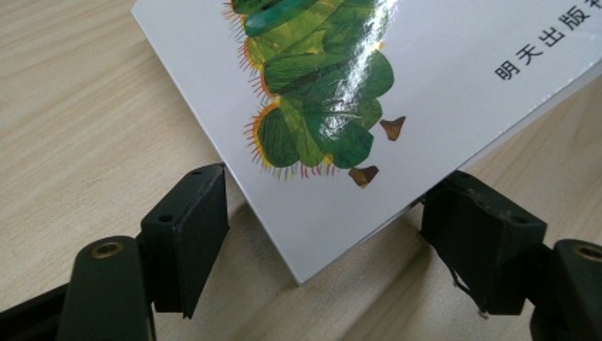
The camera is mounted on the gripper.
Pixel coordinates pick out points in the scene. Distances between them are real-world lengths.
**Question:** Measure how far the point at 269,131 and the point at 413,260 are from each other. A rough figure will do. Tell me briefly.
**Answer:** roughly 6cm

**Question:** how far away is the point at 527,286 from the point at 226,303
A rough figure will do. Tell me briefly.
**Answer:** Close to 8cm.

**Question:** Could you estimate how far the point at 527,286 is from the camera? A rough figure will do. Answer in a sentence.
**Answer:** That's 6cm.

